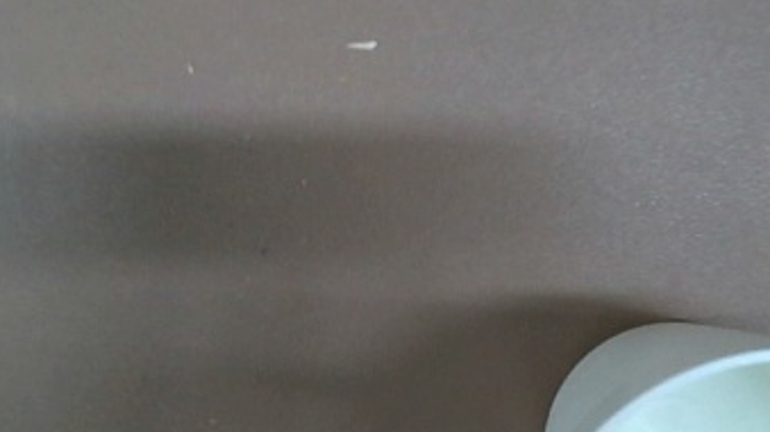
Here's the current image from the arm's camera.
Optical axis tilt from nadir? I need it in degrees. 7 degrees
